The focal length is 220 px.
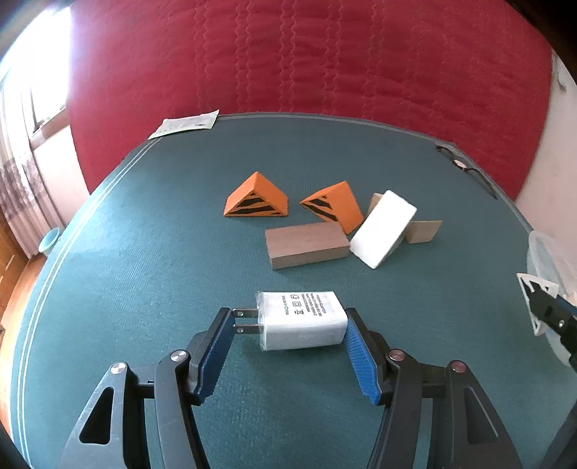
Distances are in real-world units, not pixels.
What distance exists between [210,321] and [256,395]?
0.177 feet

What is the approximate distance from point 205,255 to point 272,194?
7.9cm

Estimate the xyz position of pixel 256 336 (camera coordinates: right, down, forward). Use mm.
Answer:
(-20, 49, 126)

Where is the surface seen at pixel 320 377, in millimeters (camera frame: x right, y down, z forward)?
(17, 69, 111)

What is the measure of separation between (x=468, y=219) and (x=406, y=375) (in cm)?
26.3

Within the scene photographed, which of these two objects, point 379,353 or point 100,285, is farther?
point 100,285

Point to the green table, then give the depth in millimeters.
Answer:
(144, 253), 163 millimeters

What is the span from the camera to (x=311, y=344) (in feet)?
0.346

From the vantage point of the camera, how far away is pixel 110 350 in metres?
0.106

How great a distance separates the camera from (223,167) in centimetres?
25.4

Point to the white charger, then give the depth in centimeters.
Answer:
(302,320), 10.1 centimeters

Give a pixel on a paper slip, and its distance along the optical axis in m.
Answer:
(185, 123), 0.374 m

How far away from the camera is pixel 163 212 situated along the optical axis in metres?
0.197

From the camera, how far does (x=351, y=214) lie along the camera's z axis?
0.187m

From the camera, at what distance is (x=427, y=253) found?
0.575ft

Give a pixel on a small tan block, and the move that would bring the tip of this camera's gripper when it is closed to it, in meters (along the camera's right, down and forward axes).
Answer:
[423,231], offset (0.120, -0.055, 0.043)

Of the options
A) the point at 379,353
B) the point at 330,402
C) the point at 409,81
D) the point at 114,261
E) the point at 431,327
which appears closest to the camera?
the point at 379,353

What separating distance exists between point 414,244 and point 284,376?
0.157 metres

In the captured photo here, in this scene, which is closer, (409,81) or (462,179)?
(462,179)

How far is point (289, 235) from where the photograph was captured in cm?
16.2

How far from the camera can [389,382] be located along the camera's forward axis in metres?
0.064
